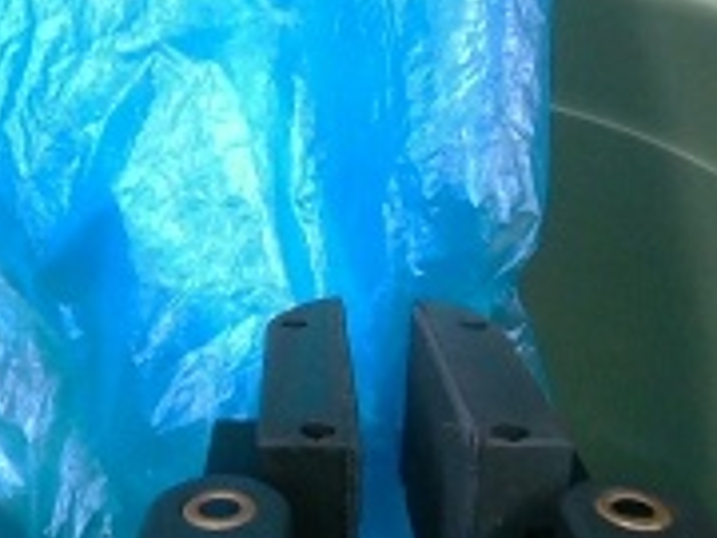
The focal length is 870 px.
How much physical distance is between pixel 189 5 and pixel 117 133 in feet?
0.076

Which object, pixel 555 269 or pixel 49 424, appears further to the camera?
pixel 555 269

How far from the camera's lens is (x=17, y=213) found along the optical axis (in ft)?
0.401

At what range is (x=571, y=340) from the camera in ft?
0.621

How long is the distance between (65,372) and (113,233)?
2.1cm

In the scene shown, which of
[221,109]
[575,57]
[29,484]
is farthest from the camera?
[575,57]

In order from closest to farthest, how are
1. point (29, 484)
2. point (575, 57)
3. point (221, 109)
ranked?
point (29, 484), point (221, 109), point (575, 57)

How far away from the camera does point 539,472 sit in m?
0.073

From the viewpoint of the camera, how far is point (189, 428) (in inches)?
4.26

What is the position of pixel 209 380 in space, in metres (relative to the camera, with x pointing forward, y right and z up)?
(0.111, -0.020, -0.015)

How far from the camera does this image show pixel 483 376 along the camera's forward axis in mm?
84

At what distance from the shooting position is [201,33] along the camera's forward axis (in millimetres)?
133

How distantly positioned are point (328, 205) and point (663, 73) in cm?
7.5

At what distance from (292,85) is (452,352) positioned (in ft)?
0.189

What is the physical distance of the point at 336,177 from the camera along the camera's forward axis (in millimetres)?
121

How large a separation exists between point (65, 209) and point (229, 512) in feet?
0.228

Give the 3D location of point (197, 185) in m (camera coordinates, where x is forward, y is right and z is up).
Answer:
(0.125, -0.023, 0.012)

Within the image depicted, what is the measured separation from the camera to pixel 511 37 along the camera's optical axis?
113 millimetres

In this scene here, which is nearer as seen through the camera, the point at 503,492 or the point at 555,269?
the point at 503,492

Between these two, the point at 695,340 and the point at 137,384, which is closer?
the point at 137,384

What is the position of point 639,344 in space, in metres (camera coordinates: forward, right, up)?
(0.184, 0.058, -0.016)

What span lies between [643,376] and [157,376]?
114mm

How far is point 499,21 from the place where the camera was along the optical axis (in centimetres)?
11.3
